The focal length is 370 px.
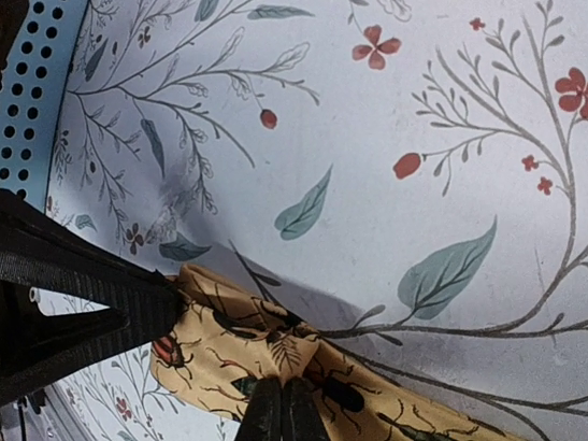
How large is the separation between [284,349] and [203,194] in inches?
2.72

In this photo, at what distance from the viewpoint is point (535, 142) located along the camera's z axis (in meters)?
0.074

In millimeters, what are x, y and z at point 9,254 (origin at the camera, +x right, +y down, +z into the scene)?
(-78, 10, 79)

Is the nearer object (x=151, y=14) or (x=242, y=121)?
(x=242, y=121)

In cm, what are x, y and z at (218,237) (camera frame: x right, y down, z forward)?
(-2.7, 0.6, 13.1)

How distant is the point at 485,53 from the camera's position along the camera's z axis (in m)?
0.080

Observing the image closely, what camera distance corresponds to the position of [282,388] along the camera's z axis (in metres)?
0.088

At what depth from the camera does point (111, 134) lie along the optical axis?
177 millimetres

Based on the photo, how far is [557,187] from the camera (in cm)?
7.2

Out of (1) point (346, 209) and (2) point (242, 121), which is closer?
(1) point (346, 209)

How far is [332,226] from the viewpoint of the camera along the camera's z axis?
0.106 metres

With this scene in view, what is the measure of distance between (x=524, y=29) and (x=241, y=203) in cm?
10.3

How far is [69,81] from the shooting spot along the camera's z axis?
0.715 feet

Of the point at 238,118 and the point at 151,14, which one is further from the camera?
the point at 151,14

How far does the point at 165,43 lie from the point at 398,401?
17.1 cm

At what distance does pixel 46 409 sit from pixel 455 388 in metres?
0.367

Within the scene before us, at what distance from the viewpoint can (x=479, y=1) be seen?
7.9cm

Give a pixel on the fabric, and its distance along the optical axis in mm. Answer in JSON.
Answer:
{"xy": [243, 352], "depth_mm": 96}
